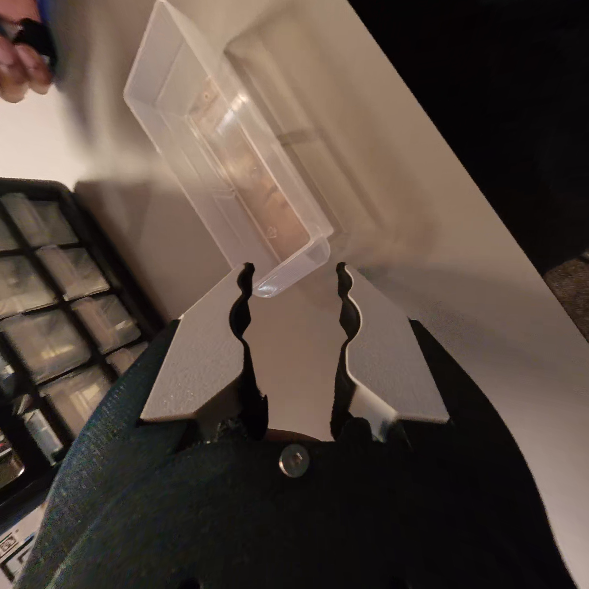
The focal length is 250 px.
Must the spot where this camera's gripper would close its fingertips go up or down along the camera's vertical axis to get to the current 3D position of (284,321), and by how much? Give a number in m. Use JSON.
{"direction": "down", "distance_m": 0.037}

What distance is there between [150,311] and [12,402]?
118 millimetres

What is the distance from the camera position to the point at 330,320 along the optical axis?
0.176 metres

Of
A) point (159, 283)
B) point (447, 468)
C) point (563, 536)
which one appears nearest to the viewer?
point (447, 468)

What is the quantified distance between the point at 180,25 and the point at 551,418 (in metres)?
0.280

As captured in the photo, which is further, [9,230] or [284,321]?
[9,230]

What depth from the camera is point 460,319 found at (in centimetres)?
13.8

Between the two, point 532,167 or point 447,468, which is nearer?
point 447,468

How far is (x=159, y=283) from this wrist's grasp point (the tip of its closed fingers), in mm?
177

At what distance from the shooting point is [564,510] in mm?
142

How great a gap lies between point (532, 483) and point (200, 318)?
0.100 metres

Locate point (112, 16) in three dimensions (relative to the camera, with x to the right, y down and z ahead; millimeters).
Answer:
(-135, -207, 183)

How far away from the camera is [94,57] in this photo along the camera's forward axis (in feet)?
0.669

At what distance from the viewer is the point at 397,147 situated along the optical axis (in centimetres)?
12.7

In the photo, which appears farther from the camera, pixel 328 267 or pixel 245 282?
pixel 328 267

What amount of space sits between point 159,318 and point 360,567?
0.286m

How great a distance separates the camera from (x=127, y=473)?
0.171 ft

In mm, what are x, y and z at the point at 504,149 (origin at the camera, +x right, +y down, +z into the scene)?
(98, -68, 116)

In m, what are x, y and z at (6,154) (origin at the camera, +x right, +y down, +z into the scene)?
(-0.379, -0.185, 0.326)

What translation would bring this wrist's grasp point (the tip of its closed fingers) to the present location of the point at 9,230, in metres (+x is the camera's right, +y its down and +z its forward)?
(-0.257, -0.042, 0.070)

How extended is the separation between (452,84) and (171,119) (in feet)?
0.531

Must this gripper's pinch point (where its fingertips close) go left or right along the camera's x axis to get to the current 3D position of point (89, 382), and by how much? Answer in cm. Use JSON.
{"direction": "left", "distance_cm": 17.7}

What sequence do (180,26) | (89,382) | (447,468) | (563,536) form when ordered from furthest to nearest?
(89,382)
(563,536)
(180,26)
(447,468)

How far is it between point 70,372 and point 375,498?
0.259 metres

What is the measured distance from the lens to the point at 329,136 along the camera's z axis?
14.0 cm

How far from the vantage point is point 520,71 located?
0.107 meters

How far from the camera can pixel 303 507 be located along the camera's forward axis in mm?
44
